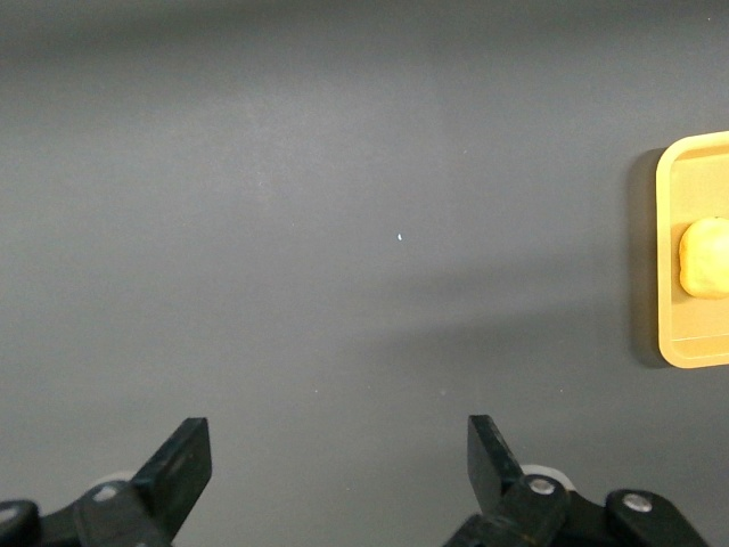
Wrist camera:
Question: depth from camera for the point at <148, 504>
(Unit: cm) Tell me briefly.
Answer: The point at <148, 504> sits 11.1 centimetres from the camera.

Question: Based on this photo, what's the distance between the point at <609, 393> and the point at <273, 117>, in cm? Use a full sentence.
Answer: The point at <609, 393> and the point at <273, 117> sit about 52.6 centimetres from each other.

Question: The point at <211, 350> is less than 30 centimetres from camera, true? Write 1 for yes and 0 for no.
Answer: 0

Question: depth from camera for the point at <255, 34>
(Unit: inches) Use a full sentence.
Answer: The z-distance from the camera to the point at <255, 34> is 19.0 inches.

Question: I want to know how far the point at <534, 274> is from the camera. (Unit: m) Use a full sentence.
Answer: The point at <534, 274> lies at roughly 0.523 metres from the camera.

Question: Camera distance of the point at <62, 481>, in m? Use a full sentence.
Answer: The camera is separated from the point at <62, 481> by 0.590 metres.

